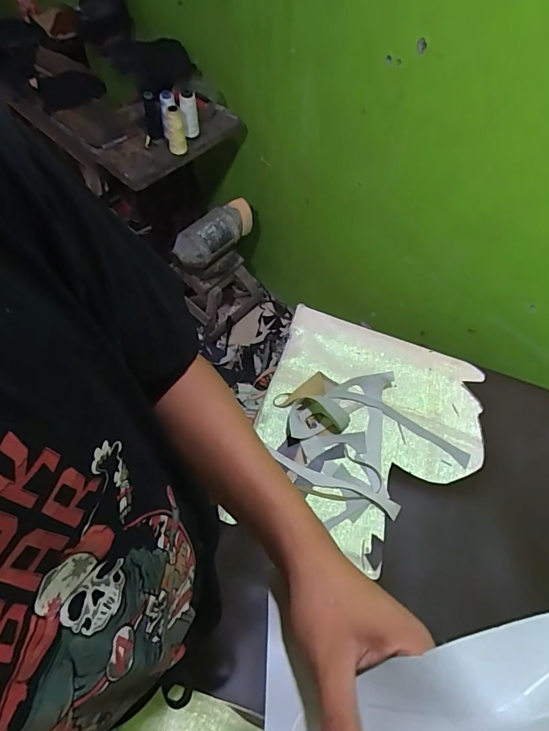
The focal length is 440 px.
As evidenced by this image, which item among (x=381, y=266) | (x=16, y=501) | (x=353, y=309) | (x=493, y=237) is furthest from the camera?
(x=353, y=309)

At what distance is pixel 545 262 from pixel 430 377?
340 mm

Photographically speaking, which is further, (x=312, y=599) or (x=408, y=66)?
(x=408, y=66)

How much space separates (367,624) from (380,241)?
1.087 m

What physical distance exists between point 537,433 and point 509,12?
64.3 centimetres

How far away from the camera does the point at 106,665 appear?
309 mm

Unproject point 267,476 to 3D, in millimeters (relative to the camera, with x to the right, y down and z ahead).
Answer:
(-6, 92, 360)

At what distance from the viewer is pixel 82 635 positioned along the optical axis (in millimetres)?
291

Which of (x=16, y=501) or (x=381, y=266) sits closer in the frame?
(x=16, y=501)

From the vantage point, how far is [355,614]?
278 millimetres

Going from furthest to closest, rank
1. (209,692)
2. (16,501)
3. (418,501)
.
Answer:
(418,501) > (209,692) > (16,501)

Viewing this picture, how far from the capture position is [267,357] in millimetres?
1628

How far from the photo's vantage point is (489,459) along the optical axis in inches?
30.51

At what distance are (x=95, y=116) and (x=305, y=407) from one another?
1.014 metres

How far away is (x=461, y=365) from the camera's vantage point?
33.51 inches

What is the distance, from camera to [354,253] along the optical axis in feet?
4.279

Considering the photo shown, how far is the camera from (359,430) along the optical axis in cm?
79.5

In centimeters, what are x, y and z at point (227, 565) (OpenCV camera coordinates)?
(-7.3, 31.2, 68.0)

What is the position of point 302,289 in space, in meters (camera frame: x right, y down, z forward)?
(0.102, -0.271, 1.562)

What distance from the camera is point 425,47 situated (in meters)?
0.736

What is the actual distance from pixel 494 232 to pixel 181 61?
3.312 feet

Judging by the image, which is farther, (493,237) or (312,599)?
(493,237)

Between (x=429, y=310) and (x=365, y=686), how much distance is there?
106.7 centimetres
